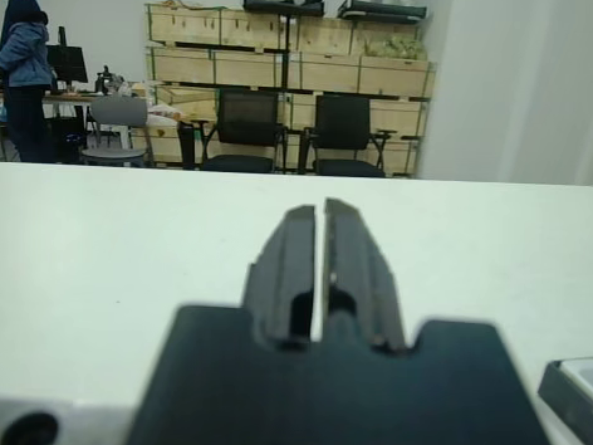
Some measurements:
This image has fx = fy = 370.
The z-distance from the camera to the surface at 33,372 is 22.9 cm.
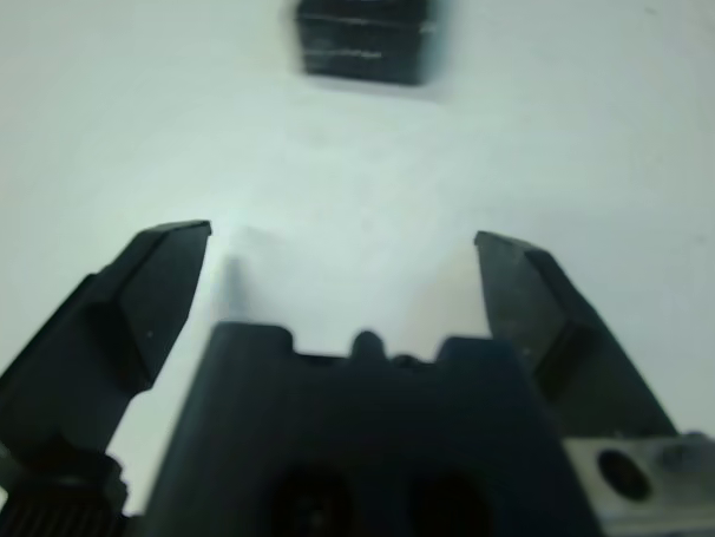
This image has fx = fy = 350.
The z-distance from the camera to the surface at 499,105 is 15.6 cm.
